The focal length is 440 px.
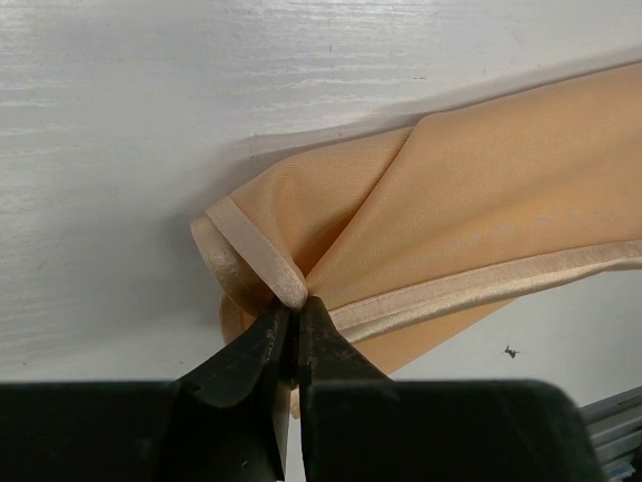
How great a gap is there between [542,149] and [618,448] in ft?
1.048

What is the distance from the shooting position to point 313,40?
13.6 centimetres

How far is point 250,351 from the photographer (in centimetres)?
9.3

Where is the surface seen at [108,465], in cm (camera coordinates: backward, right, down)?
(-3.0, -1.5, 1.6)

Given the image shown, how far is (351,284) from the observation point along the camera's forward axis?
15.9 cm

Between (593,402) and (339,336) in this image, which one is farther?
(593,402)

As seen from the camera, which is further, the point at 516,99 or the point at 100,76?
the point at 516,99

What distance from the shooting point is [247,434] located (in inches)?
2.56

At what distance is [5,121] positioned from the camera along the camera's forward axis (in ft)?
0.373

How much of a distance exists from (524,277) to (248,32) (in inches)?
5.63

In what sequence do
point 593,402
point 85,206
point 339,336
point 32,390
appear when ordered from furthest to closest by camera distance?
point 593,402
point 85,206
point 339,336
point 32,390

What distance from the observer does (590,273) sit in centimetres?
19.7

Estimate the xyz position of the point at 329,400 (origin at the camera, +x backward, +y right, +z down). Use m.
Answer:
(-0.038, 0.001, 0.014)

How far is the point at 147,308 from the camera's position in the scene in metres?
0.149

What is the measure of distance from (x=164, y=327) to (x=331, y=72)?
0.105m

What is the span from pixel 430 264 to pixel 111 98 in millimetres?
123

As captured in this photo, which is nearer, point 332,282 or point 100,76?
point 100,76

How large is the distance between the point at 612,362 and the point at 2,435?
34.8 cm

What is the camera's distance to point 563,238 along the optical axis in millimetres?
194

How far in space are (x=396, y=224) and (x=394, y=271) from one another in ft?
0.065

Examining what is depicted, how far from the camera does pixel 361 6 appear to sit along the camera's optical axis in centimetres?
13.7

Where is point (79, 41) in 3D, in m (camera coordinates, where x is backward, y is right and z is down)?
(-0.113, -0.063, -0.052)

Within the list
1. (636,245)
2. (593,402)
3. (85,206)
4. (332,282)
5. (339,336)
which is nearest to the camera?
(339,336)
